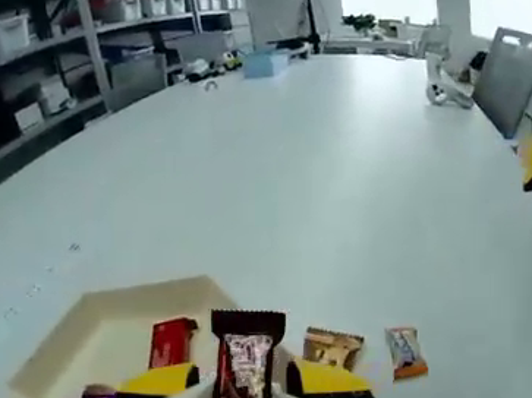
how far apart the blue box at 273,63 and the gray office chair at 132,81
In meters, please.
1.361 metres
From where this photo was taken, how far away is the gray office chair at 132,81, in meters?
1.972 metres
